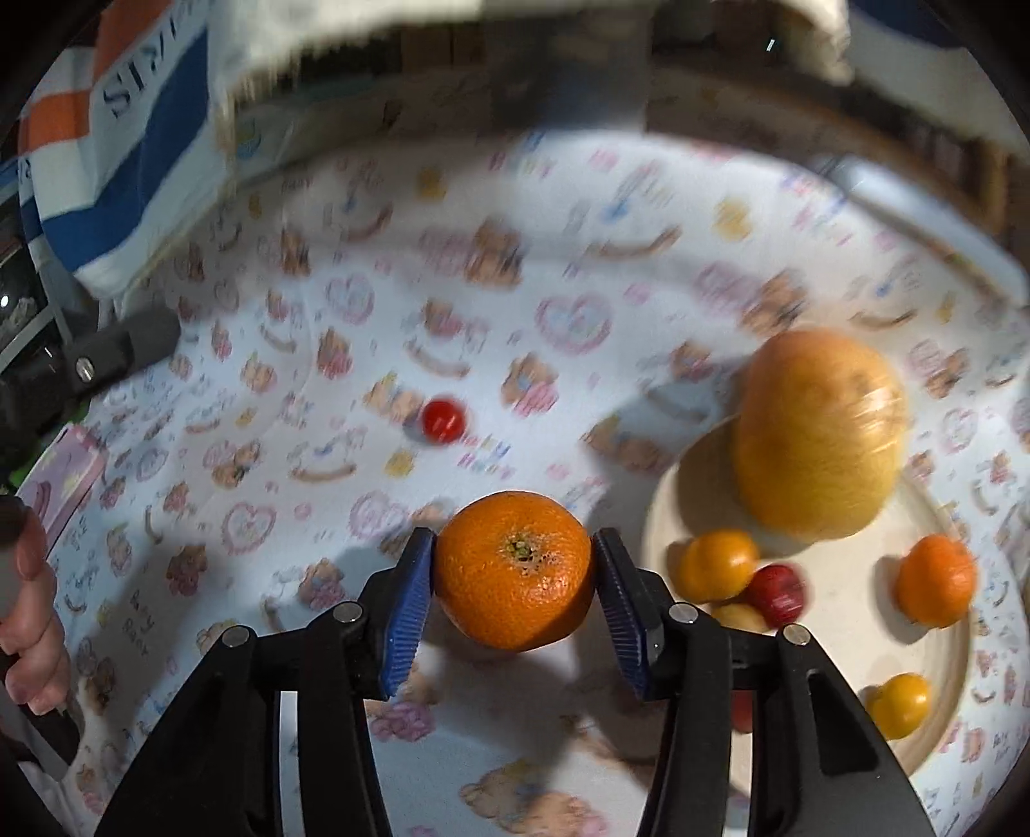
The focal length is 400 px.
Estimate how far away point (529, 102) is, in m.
0.127
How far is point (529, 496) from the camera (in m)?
0.117
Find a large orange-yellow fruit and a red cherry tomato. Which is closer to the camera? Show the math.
Large orange-yellow fruit: at (824, 416), depth: about 9.9 cm
Red cherry tomato: at (441, 416), depth: about 19.4 cm
Comparison: 9.9 < 19.4
Closer: large orange-yellow fruit
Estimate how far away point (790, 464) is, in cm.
11.0
